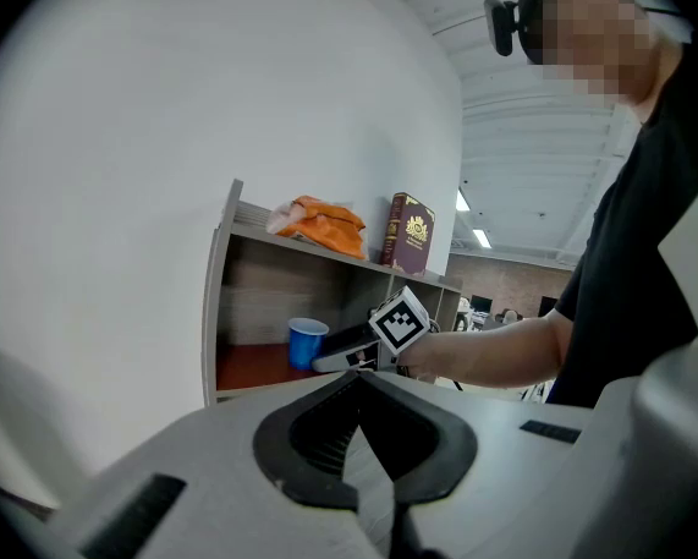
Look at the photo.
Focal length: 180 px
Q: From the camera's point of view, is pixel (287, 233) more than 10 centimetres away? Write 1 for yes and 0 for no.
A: 1
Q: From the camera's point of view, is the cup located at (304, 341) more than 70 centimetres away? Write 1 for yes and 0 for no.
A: 0
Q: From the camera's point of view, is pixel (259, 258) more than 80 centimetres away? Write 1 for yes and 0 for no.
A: 0
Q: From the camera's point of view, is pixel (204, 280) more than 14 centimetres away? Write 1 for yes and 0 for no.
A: 1
